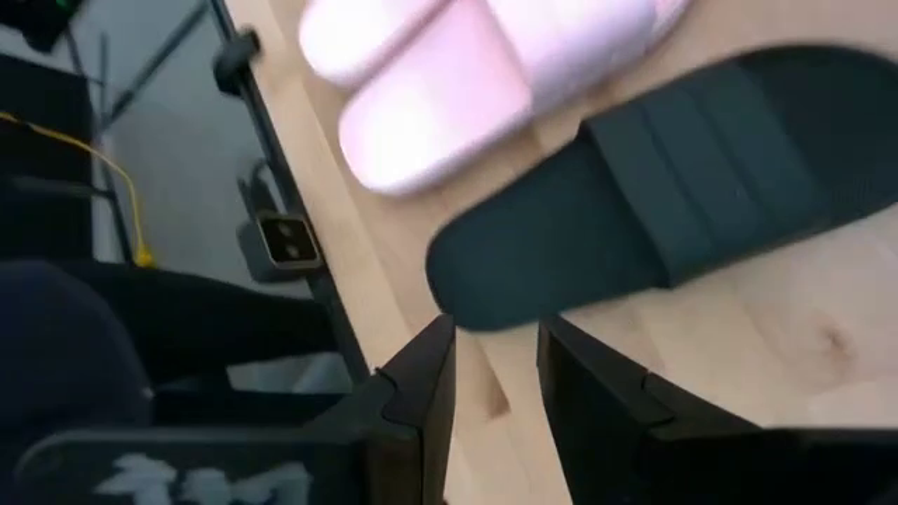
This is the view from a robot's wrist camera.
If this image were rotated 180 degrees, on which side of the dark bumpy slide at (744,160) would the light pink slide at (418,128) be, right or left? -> right
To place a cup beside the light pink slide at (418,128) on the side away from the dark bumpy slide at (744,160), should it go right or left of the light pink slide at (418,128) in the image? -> left
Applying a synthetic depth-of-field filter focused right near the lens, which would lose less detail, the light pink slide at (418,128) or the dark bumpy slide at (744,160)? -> the dark bumpy slide
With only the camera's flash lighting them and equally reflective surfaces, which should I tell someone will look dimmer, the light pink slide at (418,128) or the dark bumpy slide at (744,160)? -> the light pink slide
